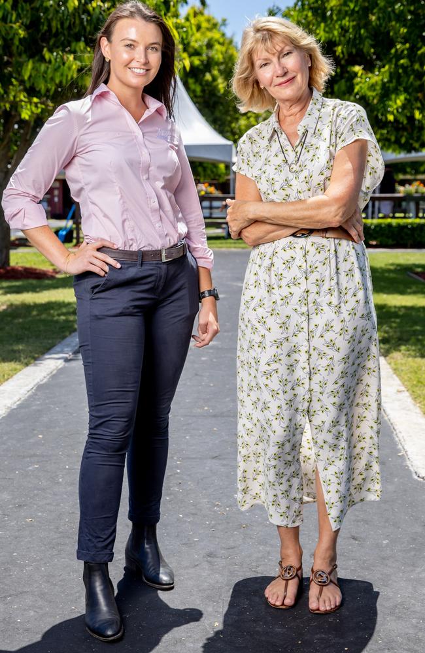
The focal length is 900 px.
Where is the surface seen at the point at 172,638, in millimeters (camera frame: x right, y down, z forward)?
(-137, 1066, 3086)

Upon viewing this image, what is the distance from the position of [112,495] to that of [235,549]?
2.85 ft

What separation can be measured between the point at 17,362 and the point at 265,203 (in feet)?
17.4

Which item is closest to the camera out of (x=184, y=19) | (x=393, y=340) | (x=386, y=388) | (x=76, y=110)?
(x=76, y=110)

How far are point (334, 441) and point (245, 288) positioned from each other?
656 millimetres

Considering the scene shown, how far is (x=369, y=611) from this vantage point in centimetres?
329

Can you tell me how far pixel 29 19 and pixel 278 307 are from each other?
7.60m

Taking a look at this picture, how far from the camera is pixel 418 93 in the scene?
12766 mm

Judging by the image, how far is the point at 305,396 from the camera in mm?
3266

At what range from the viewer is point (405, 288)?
48.5ft

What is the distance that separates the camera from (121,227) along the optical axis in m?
3.13

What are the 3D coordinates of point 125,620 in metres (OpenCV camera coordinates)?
(-0.31, 1.05, 3.23)

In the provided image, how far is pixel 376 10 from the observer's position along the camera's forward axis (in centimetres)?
1241

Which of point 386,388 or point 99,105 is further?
point 386,388

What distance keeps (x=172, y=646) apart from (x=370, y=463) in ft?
3.27

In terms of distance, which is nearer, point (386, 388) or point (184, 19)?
point (386, 388)

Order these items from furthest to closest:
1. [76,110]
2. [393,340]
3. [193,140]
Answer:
[193,140], [393,340], [76,110]

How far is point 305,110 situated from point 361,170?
316 mm

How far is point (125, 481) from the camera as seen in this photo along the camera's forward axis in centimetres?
473

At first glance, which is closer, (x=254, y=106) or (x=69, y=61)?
(x=254, y=106)

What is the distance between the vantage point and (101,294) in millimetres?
3154

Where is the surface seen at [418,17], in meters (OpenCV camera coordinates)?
(2.71, -4.08, 11.91)

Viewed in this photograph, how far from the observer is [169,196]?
10.7 feet
